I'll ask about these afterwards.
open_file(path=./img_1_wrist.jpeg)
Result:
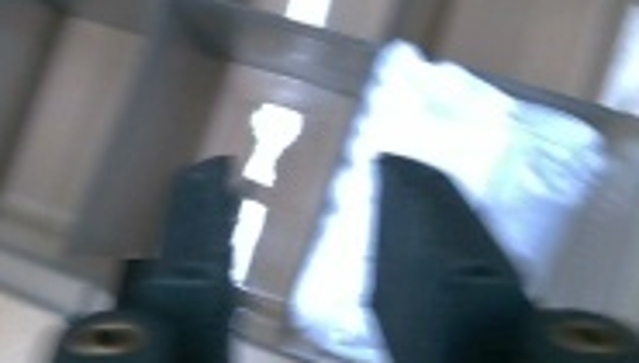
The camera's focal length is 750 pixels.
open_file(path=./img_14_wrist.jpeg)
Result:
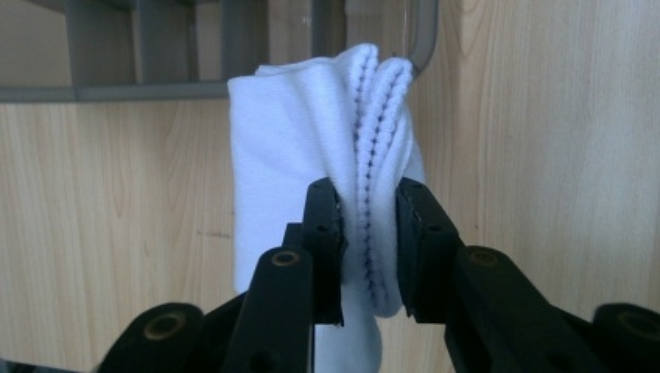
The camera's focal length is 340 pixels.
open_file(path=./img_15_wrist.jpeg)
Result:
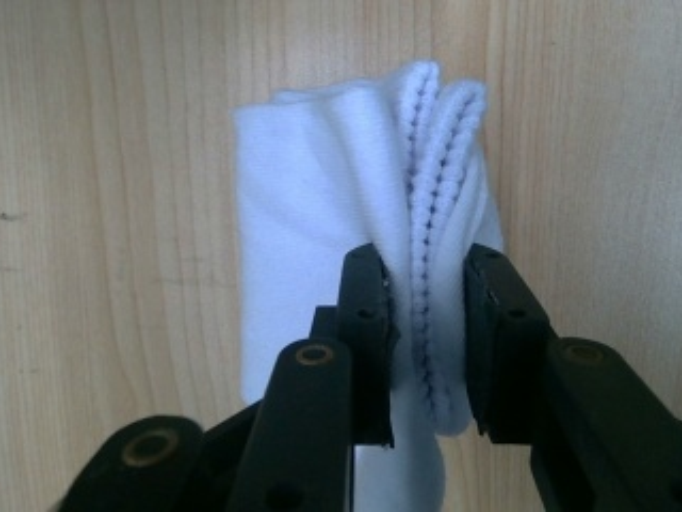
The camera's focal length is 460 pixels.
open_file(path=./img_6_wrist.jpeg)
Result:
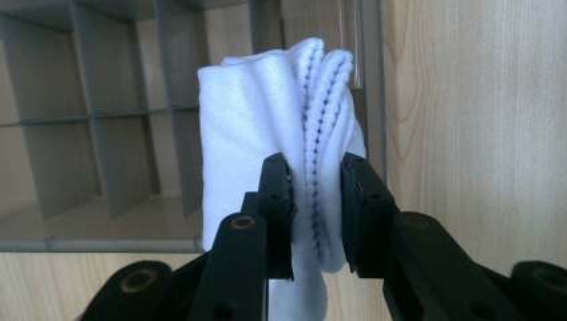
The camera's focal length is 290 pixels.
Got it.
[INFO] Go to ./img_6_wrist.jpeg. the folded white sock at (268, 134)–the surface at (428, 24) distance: 15.6 cm.
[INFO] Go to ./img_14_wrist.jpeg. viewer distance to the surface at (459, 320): 7.3 cm.
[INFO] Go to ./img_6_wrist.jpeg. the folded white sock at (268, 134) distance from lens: 11.2 cm.
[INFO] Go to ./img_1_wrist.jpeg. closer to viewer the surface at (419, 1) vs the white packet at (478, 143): The white packet at (478, 143).
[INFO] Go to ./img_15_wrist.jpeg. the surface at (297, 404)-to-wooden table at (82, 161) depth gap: 11.6 cm.
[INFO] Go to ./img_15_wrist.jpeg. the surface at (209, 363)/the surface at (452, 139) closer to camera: The surface at (452, 139).
